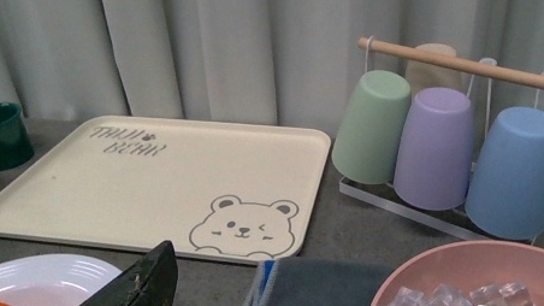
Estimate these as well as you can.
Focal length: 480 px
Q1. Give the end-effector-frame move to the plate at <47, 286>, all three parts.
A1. 26.5 cm to the left / 26.3 cm down / 24.0 cm forward

